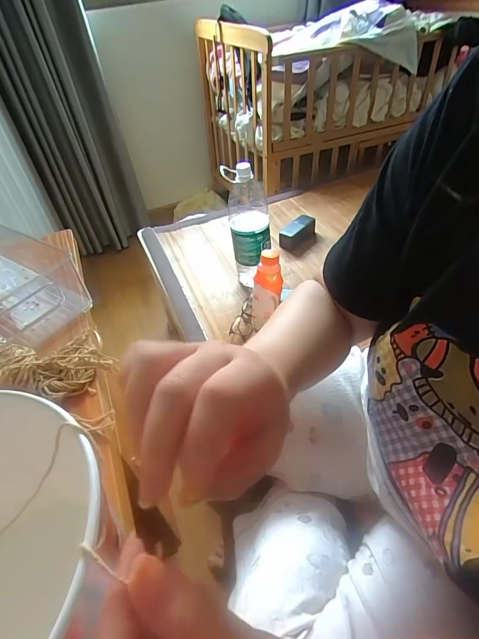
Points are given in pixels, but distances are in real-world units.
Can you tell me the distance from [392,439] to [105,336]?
1.278m

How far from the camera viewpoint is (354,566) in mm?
440

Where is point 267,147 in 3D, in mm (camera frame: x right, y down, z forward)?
(97, -605, 1296)

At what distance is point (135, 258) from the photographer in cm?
190.0

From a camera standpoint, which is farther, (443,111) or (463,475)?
(463,475)

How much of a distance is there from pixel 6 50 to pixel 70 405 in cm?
162.4

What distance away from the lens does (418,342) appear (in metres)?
0.299

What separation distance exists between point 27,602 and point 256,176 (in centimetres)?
153.2

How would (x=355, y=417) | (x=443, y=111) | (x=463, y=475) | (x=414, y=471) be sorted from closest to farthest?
(x=443, y=111) < (x=463, y=475) < (x=414, y=471) < (x=355, y=417)

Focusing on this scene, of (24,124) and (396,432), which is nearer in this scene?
(396,432)

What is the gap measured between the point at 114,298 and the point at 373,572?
1.382m

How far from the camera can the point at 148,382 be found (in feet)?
0.574

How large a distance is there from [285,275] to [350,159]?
0.747 m

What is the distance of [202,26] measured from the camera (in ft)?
5.077

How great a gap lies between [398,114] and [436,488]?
1517 mm

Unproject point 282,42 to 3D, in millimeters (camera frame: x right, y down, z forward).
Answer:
(157, -1002, 1330)

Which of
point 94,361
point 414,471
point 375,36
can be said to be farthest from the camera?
point 375,36

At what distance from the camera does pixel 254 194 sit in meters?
1.641

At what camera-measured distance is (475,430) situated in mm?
278

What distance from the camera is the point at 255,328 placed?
34.97 inches

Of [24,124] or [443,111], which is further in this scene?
[24,124]

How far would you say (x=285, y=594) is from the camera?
15.34 inches

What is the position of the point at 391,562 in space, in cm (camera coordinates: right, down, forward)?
(16.9, 27.0, 40.9)
